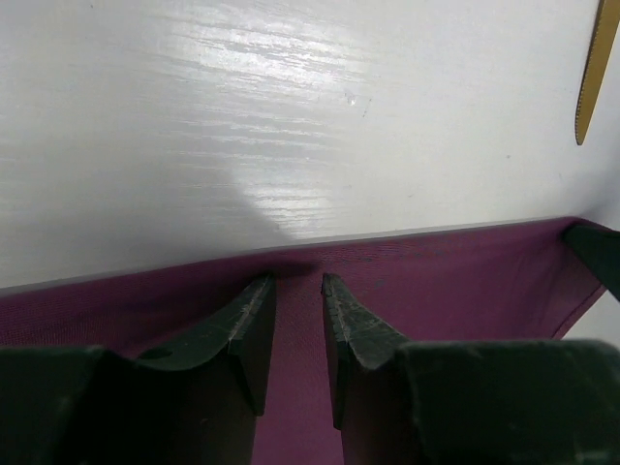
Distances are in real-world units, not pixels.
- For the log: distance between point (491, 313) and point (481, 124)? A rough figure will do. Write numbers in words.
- one hundred thirty-two millimetres
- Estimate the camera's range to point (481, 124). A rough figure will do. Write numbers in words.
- one hundred seventy-nine millimetres
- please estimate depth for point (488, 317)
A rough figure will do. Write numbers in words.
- two hundred fifty millimetres
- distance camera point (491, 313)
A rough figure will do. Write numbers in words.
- two hundred fifty-one millimetres
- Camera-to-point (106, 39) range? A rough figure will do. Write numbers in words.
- ninety-four millimetres
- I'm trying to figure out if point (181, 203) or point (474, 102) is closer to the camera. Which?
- point (181, 203)
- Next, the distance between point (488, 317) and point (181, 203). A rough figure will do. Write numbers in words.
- two hundred thirteen millimetres
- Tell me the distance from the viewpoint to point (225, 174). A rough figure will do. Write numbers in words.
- one hundred twenty-five millimetres
